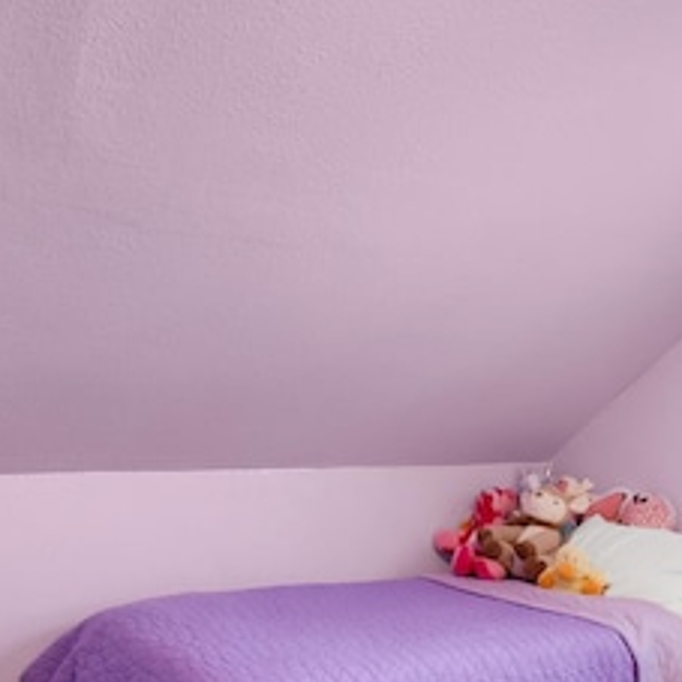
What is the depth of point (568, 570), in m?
3.14
